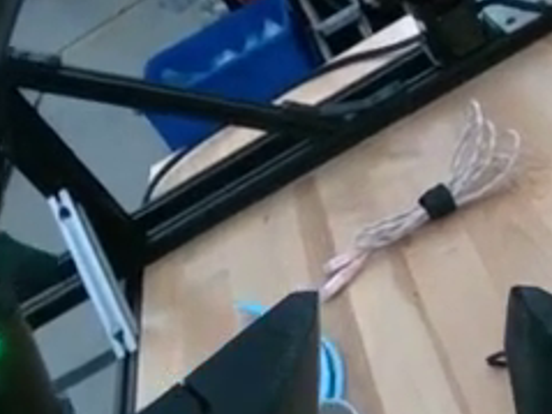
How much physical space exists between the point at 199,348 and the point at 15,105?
0.25 m

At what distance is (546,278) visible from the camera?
1.453 feet

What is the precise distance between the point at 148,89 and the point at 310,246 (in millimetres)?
187

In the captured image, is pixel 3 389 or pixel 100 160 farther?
pixel 100 160

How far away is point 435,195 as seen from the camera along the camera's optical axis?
0.53m

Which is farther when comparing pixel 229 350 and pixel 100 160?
pixel 100 160

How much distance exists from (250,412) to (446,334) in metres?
0.41

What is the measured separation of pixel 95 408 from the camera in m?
0.60

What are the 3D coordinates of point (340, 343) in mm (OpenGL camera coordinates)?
(45, -91, -502)

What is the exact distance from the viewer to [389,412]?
0.44 metres

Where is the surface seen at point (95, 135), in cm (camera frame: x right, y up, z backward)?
(-85.2, 34.5, -364.8)

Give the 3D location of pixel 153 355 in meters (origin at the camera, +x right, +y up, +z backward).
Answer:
(-0.096, -0.118, -0.611)

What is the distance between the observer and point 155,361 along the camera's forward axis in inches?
23.79

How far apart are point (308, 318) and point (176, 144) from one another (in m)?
2.43

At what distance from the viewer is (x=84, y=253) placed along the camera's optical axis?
654mm

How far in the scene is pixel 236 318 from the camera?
58.5 centimetres

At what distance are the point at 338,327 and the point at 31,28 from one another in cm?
563.5

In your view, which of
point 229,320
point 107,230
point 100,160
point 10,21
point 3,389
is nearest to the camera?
point 3,389

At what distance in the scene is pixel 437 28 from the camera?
0.63 meters

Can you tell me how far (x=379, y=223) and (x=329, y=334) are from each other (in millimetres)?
99

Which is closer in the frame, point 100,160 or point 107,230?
point 107,230

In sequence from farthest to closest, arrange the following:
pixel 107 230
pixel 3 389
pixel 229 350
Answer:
pixel 107 230 → pixel 3 389 → pixel 229 350

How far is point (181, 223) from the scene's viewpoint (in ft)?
2.33
